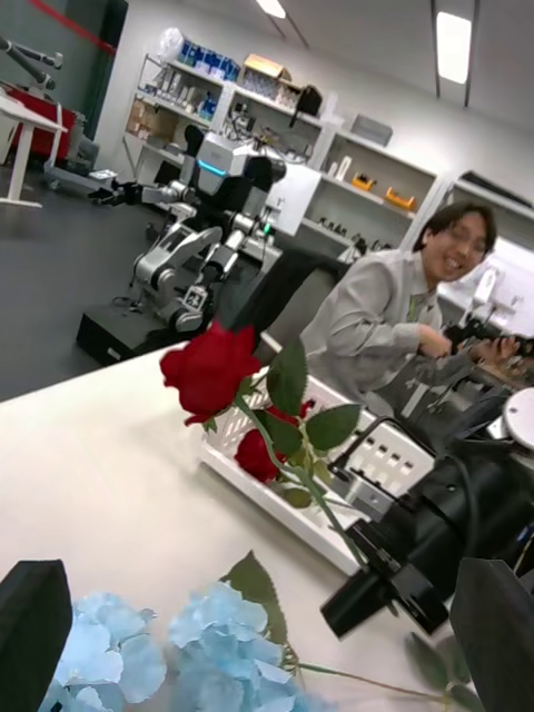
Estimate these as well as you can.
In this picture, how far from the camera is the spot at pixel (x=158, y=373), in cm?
It's about 82.3 cm away.
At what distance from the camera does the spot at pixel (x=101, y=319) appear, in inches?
87.3 in, roughly.
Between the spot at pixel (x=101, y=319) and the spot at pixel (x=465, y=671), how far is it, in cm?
That's roughly 209.2 cm.
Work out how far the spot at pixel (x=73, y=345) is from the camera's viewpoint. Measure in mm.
2288 mm, roughly.
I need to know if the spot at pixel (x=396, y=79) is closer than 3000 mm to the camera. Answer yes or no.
No.
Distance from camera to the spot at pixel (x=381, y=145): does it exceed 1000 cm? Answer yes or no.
No.
